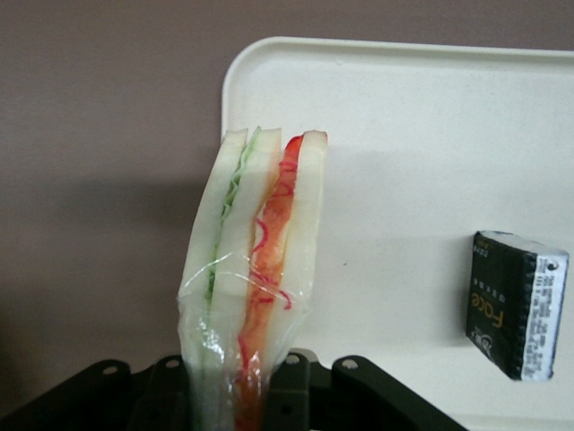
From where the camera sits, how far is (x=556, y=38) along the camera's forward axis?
212 mm

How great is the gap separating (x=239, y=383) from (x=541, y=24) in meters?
0.261

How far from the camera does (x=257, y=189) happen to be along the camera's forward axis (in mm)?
134

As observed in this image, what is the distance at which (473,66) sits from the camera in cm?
21.3

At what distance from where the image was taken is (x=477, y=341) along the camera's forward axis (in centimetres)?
21.6

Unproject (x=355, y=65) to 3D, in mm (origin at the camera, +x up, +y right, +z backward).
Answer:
(95, 41, -214)

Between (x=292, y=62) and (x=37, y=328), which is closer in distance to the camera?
(x=292, y=62)

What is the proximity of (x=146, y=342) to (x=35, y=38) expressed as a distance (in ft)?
0.692

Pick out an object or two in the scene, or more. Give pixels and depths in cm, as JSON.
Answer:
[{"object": "sandwich", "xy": [253, 268], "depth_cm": 11.6}]

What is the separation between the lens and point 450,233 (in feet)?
0.748

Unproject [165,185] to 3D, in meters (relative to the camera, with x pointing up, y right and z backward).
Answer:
(0.023, -0.082, -0.229)

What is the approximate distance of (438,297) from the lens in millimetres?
235

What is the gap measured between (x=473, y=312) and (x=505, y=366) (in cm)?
3.7

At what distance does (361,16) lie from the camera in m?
0.212

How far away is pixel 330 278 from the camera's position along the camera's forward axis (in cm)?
23.5

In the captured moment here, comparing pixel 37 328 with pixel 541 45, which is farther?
pixel 37 328

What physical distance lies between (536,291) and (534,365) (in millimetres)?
42
